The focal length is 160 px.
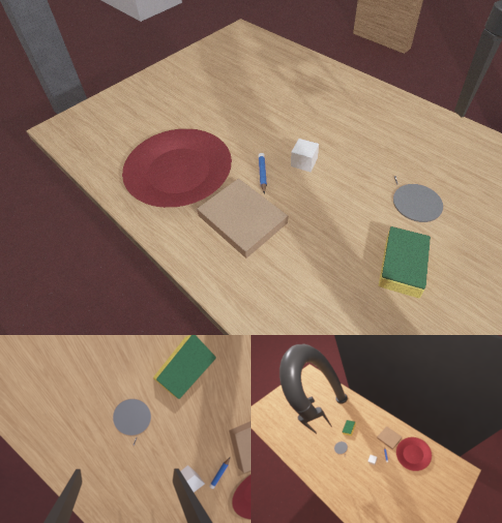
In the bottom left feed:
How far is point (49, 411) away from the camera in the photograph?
342mm

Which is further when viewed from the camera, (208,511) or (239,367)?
(208,511)

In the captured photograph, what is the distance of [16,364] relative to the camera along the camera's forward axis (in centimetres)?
30.3

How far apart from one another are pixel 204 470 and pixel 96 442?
29.9 centimetres

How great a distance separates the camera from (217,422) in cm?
37.3

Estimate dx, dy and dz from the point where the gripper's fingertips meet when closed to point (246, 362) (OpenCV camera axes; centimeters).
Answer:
(24.8, -17.6, 18.7)

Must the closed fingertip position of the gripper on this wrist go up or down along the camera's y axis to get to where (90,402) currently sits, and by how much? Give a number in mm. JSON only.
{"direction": "up", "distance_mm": 97}

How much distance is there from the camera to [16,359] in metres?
0.299

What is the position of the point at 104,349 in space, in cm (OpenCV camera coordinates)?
(-4.1, -15.1, 30.1)

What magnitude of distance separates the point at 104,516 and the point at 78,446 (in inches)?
9.79

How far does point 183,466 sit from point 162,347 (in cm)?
29.2

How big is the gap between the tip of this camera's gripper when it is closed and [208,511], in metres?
0.490

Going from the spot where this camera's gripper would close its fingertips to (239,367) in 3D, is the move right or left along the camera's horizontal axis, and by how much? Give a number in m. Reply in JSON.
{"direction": "right", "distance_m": 0.234}

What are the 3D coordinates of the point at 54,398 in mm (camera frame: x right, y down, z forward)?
(-150, -64, 332)

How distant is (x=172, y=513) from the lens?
0.486m

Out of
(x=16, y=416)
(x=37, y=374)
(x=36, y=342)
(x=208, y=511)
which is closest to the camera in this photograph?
(x=36, y=342)

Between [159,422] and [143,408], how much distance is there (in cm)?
5.2

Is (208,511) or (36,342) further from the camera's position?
(208,511)

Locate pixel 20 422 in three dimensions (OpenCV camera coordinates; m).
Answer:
(-0.233, -0.015, 0.348)

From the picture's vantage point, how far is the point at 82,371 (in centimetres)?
31.4

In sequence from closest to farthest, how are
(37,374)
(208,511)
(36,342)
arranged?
1. (36,342)
2. (37,374)
3. (208,511)

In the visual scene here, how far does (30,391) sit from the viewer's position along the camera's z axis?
0.324 m

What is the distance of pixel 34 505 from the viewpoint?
162.5 centimetres

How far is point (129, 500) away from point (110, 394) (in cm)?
31.0

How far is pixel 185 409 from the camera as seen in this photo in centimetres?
35.6

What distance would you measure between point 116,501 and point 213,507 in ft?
0.989

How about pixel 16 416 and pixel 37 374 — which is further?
pixel 16 416
